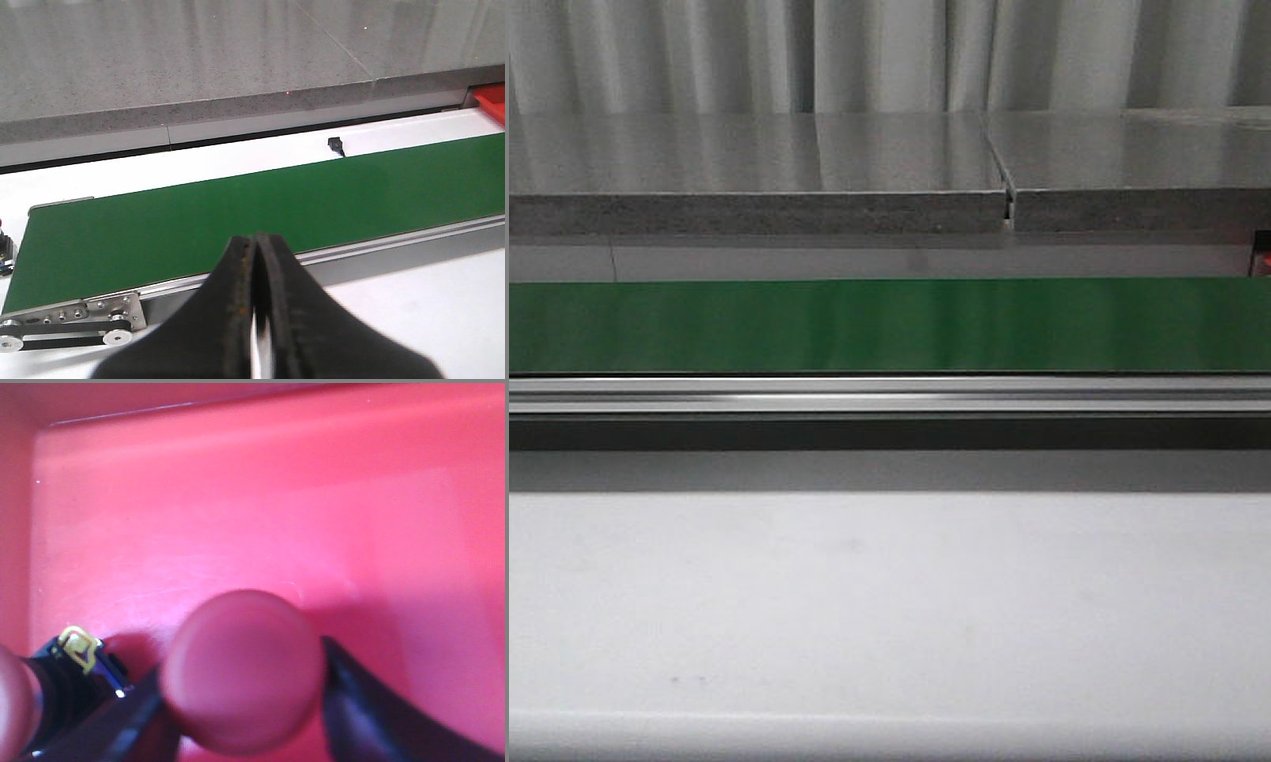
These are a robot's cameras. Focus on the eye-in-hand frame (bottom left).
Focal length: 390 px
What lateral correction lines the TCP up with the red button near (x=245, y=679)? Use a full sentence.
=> Measured sideways from the fingers, the position of the red button near (x=245, y=679) is 4 mm to the left.
